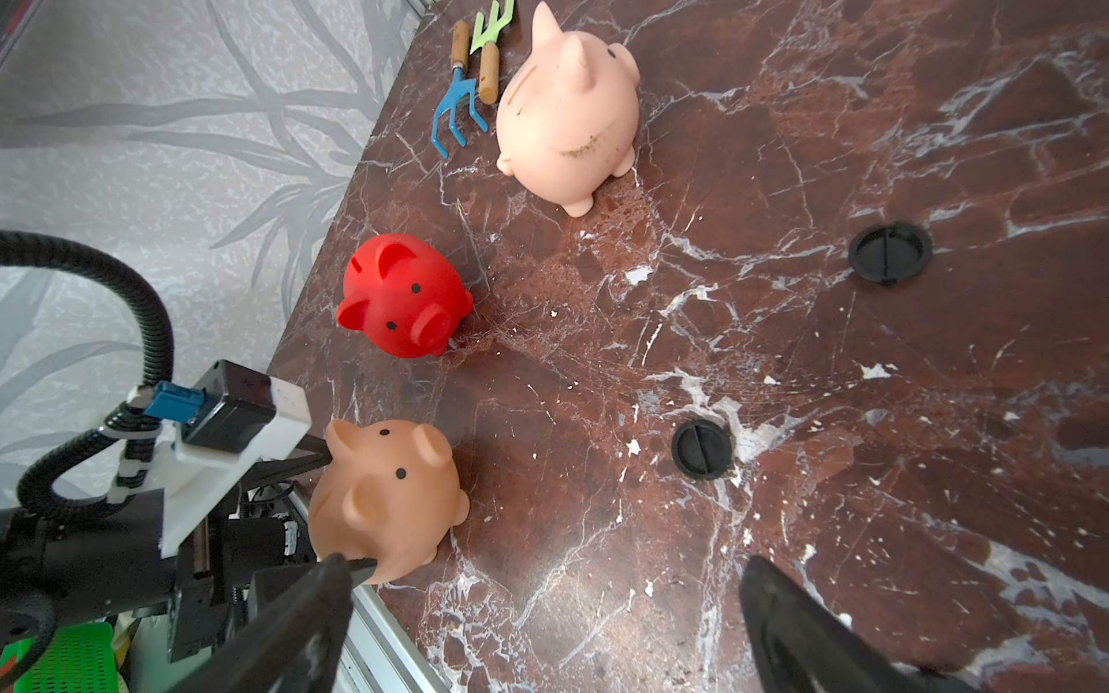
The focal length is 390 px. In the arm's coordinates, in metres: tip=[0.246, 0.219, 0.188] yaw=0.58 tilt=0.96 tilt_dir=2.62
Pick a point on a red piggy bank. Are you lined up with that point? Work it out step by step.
Red piggy bank: pixel (406, 299)
Spot straight below the gripper: (705, 533)
Offset right in the image ≈ -0.200 m
Offset up in the image ≈ 0.164 m
Image right, in the arm's axes = (cos(yaw), sin(yaw)) = (cos(0.58), sin(0.58)) = (0.836, 0.548)
Image up, in the arm's axes = (-sin(yaw), cos(yaw)) = (-0.548, 0.836)
Move = offset right · image right + offset up · image up = -0.200 · (0.836, 0.548) + 0.164 · (-0.548, 0.836) = (-0.257, 0.028) m
Target = tip + move = (0.246, 0.219) + (-0.257, 0.028) = (-0.011, 0.247) m
Distance to move = √((-0.257)² + 0.028²) = 0.259 m
Lined up (within 0.02 m)? 0.259 ≥ 0.02, so no
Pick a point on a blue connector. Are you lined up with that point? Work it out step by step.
Blue connector: pixel (175, 402)
Spot straight below the gripper: (705, 533)
Offset right in the image ≈ -0.177 m
Offset up in the image ≈ 0.053 m
Image right, in the arm's axes = (cos(yaw), sin(yaw)) = (cos(0.58), sin(0.58)) = (0.836, 0.548)
Image up, in the arm's axes = (-sin(yaw), cos(yaw)) = (-0.548, 0.836)
Move = offset right · image right + offset up · image up = -0.177 · (0.836, 0.548) + 0.053 · (-0.548, 0.836) = (-0.177, -0.053) m
Target = tip + move = (0.246, 0.219) + (-0.177, -0.053) = (0.069, 0.166) m
Distance to move = √((-0.177)² + (-0.053)²) = 0.185 m
Lined up (within 0.02 m)? 0.185 ≥ 0.02, so no
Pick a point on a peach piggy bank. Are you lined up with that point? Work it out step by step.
Peach piggy bank: pixel (568, 114)
Spot straight below the gripper: (705, 533)
Offset right in the image ≈ -0.041 m
Offset up in the image ≈ 0.257 m
Image right, in the arm's axes = (cos(yaw), sin(yaw)) = (cos(0.58), sin(0.58)) = (0.836, 0.548)
Image up, in the arm's axes = (-sin(yaw), cos(yaw)) = (-0.548, 0.836)
Move = offset right · image right + offset up · image up = -0.041 · (0.836, 0.548) + 0.257 · (-0.548, 0.836) = (-0.175, 0.192) m
Target = tip + move = (0.246, 0.219) + (-0.175, 0.192) = (0.071, 0.411) m
Distance to move = √((-0.175)² + 0.192²) = 0.260 m
Lined up (within 0.02 m)? 0.260 ≥ 0.02, so no
